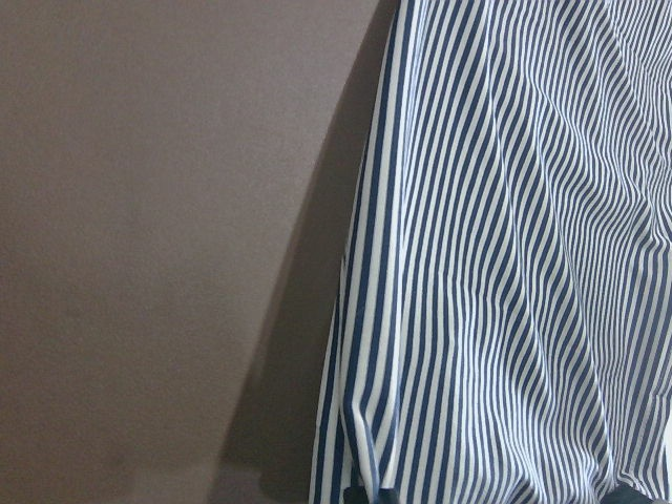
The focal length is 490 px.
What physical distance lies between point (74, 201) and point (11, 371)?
0.050 m

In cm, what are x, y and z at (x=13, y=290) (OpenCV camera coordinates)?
(-8.9, 1.0, 13.4)

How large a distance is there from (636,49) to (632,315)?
8.21 inches

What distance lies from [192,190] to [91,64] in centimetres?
4.8

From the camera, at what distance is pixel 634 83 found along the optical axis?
372 millimetres

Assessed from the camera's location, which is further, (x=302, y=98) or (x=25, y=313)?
(x=302, y=98)

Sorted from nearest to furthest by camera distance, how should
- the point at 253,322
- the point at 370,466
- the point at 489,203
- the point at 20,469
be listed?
the point at 20,469, the point at 370,466, the point at 253,322, the point at 489,203

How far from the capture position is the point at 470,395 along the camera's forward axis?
22.6 centimetres

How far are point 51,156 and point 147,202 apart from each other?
0.029m

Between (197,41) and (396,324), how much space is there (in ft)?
0.400

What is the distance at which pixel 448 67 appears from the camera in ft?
0.795

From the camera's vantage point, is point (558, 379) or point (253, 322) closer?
point (253, 322)

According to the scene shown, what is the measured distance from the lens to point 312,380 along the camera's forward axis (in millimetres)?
188

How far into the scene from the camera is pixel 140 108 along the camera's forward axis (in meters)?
0.158

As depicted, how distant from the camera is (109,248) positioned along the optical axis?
5.89 inches

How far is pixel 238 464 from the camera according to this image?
0.553 feet

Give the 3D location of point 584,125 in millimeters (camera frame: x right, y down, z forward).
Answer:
(162, -84, 318)

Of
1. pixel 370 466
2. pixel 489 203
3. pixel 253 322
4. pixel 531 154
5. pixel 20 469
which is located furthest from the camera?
pixel 531 154

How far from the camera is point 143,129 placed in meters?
0.158

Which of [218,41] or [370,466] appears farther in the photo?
[218,41]

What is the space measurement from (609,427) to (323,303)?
225 millimetres

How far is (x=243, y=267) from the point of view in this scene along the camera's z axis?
0.175 m

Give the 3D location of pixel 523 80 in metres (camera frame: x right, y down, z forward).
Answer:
(0.107, -0.100, 0.279)
